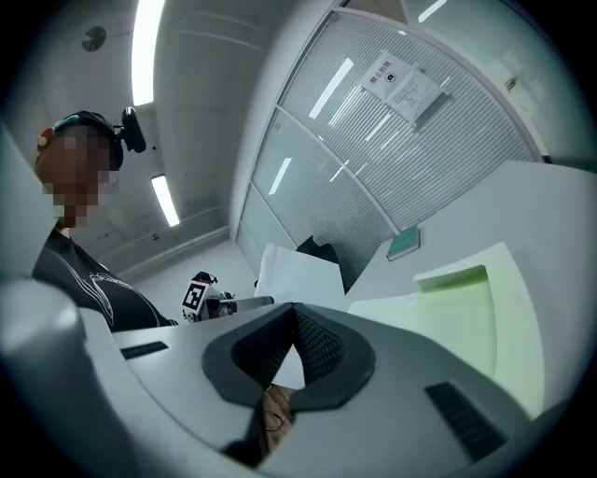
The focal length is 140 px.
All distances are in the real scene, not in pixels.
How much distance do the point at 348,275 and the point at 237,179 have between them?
97.27 inches

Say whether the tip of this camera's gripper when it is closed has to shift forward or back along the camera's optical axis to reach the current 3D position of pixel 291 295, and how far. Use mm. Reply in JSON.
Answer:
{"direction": "forward", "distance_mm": 173}

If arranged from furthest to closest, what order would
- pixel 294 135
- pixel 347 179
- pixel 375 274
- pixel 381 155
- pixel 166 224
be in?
pixel 166 224 → pixel 294 135 → pixel 347 179 → pixel 381 155 → pixel 375 274

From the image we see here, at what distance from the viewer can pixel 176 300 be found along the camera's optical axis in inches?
111.24

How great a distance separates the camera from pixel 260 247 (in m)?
2.847

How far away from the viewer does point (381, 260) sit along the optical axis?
76.1 cm

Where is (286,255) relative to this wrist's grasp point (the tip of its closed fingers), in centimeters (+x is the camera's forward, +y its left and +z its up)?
(23.3, 1.9, 0.7)

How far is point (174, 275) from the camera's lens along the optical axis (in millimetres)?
3075

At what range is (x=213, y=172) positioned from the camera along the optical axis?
2.961 m

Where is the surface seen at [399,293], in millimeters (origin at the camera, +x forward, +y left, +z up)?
(406, -355, -199)

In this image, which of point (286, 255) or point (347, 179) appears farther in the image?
point (347, 179)

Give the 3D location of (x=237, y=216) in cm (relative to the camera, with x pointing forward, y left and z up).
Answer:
(306.7, 137.4, 46.3)

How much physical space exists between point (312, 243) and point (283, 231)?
0.756m

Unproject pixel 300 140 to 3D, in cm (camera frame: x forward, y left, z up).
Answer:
(125.3, -3.5, 96.2)

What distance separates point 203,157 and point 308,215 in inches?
108.36

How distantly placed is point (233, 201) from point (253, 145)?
149.1cm

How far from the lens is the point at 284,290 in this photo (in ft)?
0.935

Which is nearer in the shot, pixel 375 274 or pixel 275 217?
pixel 375 274

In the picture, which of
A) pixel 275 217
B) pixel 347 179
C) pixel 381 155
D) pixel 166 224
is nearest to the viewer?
pixel 381 155

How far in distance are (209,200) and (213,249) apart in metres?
1.444

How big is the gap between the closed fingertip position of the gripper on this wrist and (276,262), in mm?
222

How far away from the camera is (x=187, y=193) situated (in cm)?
292.5

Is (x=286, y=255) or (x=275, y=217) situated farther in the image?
(x=275, y=217)

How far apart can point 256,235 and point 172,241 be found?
2.918 m

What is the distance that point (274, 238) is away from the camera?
231.0 cm

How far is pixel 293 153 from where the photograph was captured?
1.388 m

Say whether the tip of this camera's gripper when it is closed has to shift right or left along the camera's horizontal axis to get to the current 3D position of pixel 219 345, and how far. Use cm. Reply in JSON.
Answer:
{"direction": "left", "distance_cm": 3.0}
